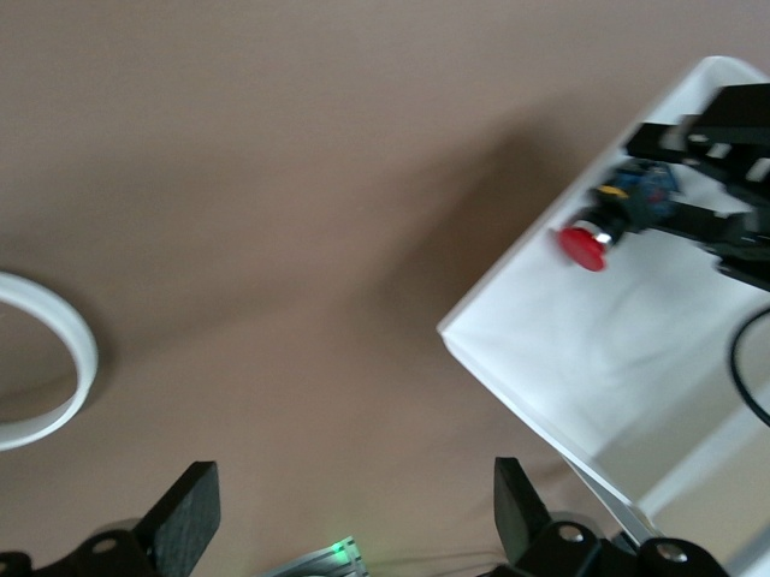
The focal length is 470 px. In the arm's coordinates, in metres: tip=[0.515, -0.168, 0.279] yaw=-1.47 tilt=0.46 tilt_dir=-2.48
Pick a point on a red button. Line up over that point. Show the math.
Red button: pixel (581, 247)
Where the gripper would land: (293, 224)
Error right in the picture ≈ 0.167 m
Error up in the picture ≈ 0.021 m, after correcting for the viewing angle (in raw pixels, the point is below the landing spot)
Picture right, in the arm's axes = (cos(yaw), sin(yaw)) = (cos(-1.47), sin(-1.47)) = (0.101, -0.995)
Picture up, in the arm's axes = (-sin(yaw), cos(yaw)) = (0.995, 0.101)
Move = error right * picture right + error up * picture up = 0.167 * (0.101, -0.995) + 0.021 * (0.995, 0.101) = (0.038, -0.164) m
New position = tip + move = (0.515, -0.168) + (0.038, -0.164) = (0.553, -0.332) m
Length of the move = sqrt(0.038^2 + (-0.164)^2) = 0.168 m
Lined up before moving (within 0.02 m)? 0.168 >= 0.02, so no
